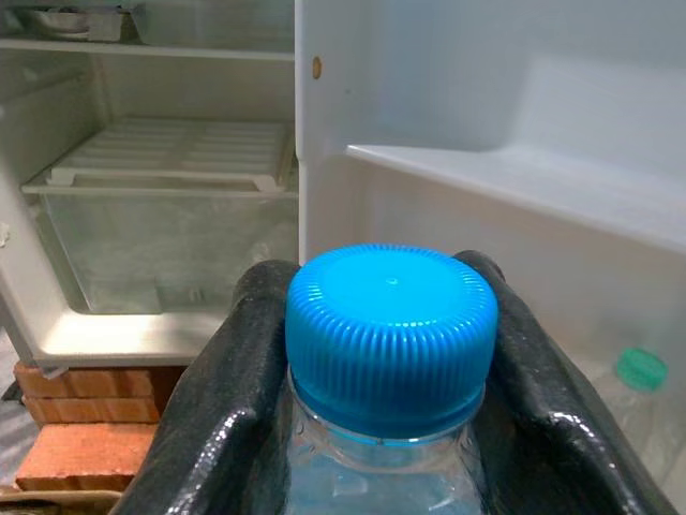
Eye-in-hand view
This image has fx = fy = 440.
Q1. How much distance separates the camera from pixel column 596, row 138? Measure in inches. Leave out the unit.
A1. 11.3

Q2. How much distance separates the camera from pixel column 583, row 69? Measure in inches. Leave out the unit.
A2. 10.8

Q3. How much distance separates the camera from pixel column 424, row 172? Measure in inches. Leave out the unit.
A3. 11.9

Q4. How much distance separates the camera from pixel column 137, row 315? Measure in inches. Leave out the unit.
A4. 27.9

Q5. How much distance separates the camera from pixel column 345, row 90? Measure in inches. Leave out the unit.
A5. 12.9

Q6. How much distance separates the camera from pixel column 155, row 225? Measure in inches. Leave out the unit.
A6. 24.6

